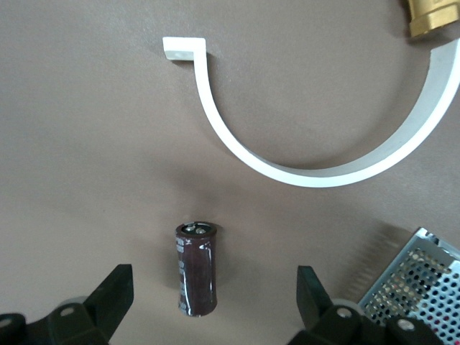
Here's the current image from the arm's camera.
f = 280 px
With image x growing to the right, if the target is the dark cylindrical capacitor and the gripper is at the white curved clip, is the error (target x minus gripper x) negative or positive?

Negative

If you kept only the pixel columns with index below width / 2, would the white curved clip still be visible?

No

